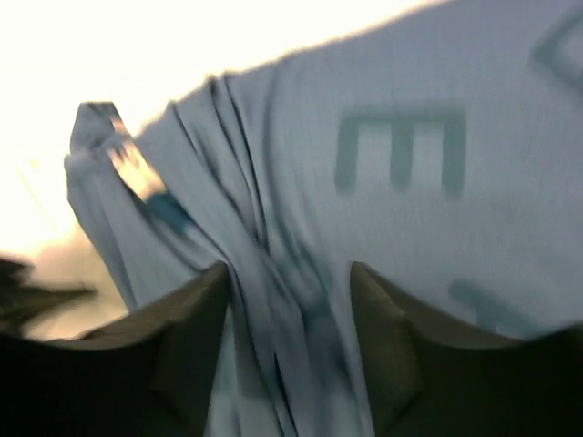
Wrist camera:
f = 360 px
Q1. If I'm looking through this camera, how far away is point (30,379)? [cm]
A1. Looks like 4.4 cm.

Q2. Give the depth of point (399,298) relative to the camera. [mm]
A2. Looks like 97 mm.

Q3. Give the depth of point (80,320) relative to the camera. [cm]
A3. 23.4 cm from the camera.

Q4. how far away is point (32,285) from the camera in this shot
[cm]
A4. 18.9 cm, roughly.

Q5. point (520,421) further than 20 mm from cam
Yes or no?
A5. yes

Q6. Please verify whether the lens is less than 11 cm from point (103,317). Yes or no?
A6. no

